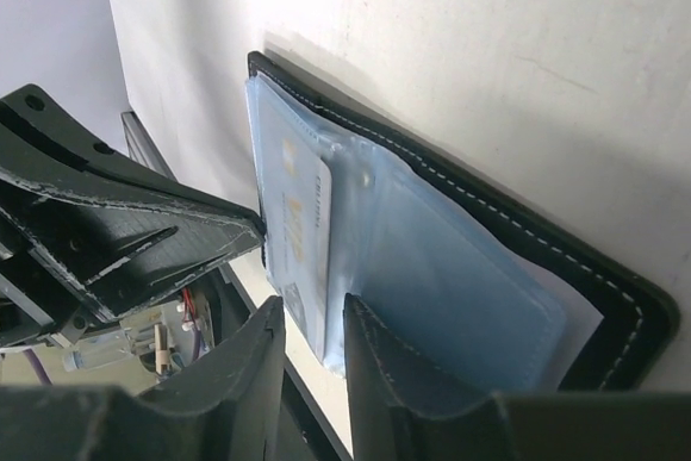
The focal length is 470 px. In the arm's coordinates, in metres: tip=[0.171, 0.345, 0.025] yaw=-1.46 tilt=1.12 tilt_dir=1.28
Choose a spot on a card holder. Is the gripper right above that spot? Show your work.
Card holder: pixel (640, 315)
Where the gripper would land: (332, 298)
Offset right in the picture ≈ 0.081 m
Offset up in the picture ≈ 0.045 m (measured in the arm's xy plane; from this camera angle, the point appears below the landing spot)
Picture right, in the arm's axes = (cos(yaw), sin(yaw)) = (cos(-1.46), sin(-1.46)) = (0.111, -0.994)
Picture up, in the arm's axes = (-sin(yaw), cos(yaw)) = (0.994, 0.111)
Move = offset right × picture right + offset up × picture up = 0.081 × (0.111, -0.994) + 0.045 × (0.994, 0.111) = (0.054, -0.076) m
New position = tip + move = (0.171, 0.345) + (0.054, -0.076) = (0.225, 0.269) m
Distance to move = √(0.054² + (-0.076)²) = 0.093 m
Lined up (within 0.02 m)? 0.093 ≥ 0.02, so no
